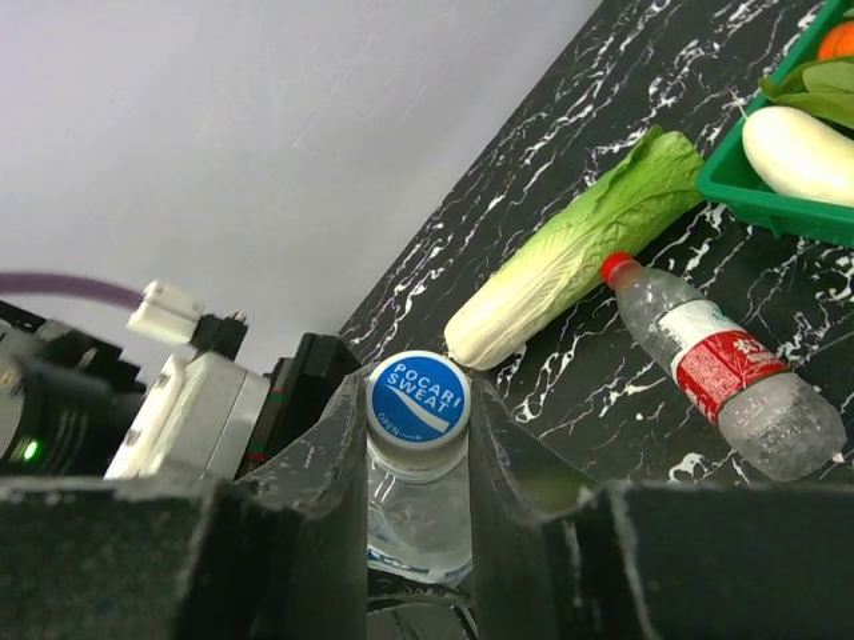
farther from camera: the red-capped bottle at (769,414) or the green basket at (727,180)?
green basket
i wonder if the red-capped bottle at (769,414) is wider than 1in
yes
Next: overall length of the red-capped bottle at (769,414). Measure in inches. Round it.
9
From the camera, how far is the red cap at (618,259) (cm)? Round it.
47
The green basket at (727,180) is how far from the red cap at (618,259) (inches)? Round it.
4
